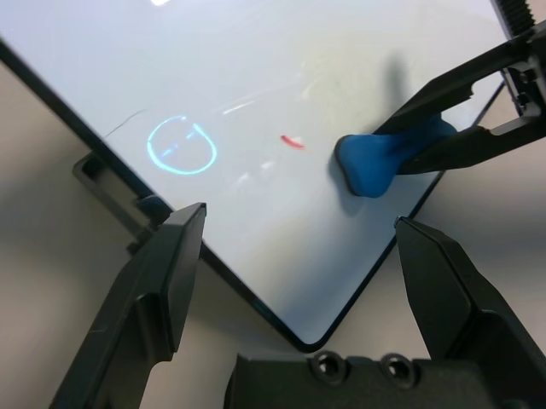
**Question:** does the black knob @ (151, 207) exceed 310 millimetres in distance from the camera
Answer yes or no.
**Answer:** No

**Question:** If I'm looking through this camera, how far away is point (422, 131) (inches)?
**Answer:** Close to 7.2 inches.

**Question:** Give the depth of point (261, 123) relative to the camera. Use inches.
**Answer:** That's 6.5 inches.

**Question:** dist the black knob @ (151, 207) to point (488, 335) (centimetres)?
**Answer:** 11.5 centimetres

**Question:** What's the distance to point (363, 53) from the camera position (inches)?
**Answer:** The depth is 7.9 inches.

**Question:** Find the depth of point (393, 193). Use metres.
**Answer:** About 0.217 metres from the camera.

